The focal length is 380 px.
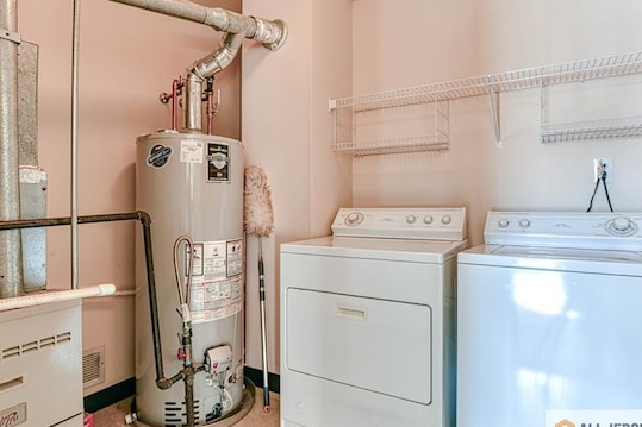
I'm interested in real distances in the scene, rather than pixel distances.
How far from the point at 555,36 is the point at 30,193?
2.49 m

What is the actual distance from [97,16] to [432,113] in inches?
78.8

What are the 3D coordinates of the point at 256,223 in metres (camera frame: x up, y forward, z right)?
(-0.06, 2.27, -0.38)

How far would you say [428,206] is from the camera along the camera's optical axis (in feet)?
7.73

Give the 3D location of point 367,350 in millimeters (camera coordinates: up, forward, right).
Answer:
(-582, 1631, 197)

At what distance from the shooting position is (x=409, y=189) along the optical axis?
2.43 metres

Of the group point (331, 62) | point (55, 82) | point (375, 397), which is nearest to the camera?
point (375, 397)

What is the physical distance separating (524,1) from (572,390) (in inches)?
76.6

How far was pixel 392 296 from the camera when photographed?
1.58 m

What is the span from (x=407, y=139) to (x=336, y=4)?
1.00 metres

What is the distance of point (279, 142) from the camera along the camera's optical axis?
2.33 metres

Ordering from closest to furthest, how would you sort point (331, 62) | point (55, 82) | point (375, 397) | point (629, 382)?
point (629, 382), point (375, 397), point (55, 82), point (331, 62)

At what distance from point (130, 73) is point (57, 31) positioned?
16.3 inches

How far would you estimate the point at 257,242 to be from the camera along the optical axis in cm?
236

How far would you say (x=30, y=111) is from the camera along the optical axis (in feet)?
4.14

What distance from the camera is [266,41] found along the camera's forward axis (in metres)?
2.26

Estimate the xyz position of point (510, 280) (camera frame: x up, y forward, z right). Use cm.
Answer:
(-25, 142, 70)

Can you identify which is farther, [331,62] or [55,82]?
[331,62]

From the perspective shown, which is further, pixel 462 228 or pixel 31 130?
pixel 462 228

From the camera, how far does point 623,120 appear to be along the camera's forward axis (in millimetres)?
1832

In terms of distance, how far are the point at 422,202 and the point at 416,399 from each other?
3.94 feet

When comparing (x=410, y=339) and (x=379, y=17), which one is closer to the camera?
(x=410, y=339)

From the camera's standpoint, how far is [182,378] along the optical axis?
1772 mm
